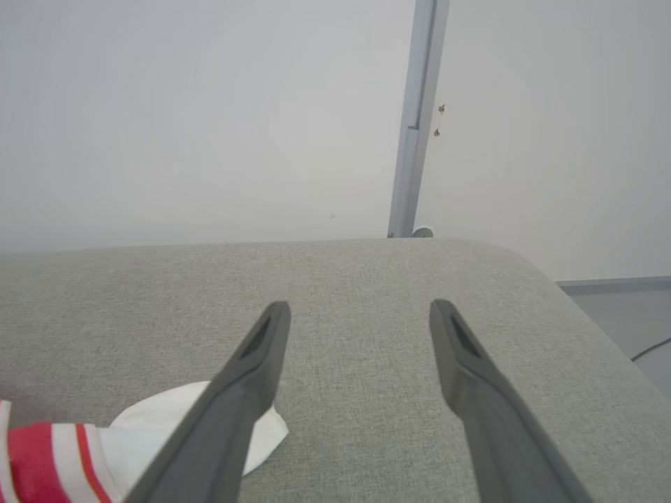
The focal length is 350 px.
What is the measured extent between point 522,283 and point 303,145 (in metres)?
0.335

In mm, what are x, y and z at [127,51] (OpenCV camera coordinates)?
(-243, -235, 404)

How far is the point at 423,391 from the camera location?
0.769ft

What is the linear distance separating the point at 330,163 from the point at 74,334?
367 mm

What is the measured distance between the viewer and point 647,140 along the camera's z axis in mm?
623

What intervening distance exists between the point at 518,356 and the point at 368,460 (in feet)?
0.492

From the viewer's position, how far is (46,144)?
446 mm

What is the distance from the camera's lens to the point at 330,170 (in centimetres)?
51.7

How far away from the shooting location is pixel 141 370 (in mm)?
238

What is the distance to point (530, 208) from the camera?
67.3 cm

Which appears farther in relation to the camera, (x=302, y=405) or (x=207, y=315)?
(x=207, y=315)

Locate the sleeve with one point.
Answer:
(156, 427)

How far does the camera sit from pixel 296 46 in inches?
16.69

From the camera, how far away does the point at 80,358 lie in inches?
9.59

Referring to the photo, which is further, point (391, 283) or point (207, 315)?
point (391, 283)

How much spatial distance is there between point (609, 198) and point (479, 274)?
1.761 feet

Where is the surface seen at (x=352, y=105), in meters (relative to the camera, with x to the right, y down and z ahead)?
(0.024, -0.200, 0.471)

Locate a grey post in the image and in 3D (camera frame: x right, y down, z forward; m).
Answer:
(419,119), at (0.133, -0.211, 0.541)

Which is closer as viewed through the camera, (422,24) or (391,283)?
(391,283)
